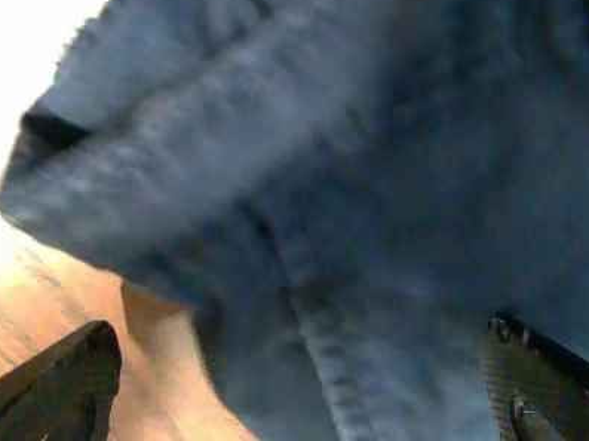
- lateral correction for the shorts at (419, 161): right
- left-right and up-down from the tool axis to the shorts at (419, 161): right: 2.3 cm; up: 3.4 cm
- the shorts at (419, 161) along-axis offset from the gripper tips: 1.2 cm
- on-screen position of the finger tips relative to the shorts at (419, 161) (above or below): below
